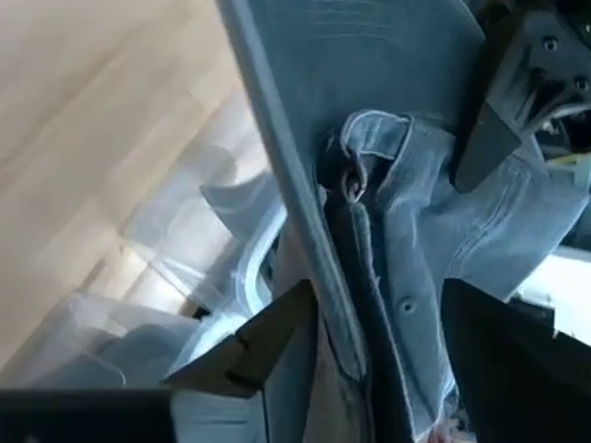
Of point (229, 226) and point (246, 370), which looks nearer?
point (246, 370)

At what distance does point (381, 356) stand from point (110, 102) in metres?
0.317

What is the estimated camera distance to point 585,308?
380.6cm

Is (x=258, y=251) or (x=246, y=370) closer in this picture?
(x=246, y=370)

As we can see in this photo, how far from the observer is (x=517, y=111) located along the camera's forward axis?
0.169 meters

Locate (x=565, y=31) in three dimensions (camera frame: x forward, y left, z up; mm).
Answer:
(165, -112, 79)

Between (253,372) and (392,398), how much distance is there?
0.062m

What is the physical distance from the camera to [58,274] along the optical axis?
34.5 centimetres

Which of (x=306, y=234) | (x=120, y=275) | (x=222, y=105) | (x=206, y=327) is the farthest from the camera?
(x=222, y=105)

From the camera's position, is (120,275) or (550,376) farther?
(120,275)

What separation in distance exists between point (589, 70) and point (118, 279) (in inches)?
14.72

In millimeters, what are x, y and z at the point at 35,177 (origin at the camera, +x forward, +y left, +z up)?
(316, 177, 30)

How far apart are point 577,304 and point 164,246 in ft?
14.887

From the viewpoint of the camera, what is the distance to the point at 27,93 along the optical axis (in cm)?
30.0

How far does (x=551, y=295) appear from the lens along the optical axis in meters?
3.998

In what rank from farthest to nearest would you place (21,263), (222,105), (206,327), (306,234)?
(222,105)
(21,263)
(206,327)
(306,234)

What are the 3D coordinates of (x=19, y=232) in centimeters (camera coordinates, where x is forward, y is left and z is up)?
(31.4, 18.7, -0.7)

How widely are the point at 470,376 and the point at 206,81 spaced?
0.404m

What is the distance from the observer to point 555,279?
13.375 ft

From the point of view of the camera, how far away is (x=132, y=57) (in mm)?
359

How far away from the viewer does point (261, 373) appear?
62mm

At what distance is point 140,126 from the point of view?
37.9 cm

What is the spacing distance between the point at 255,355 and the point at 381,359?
0.055m
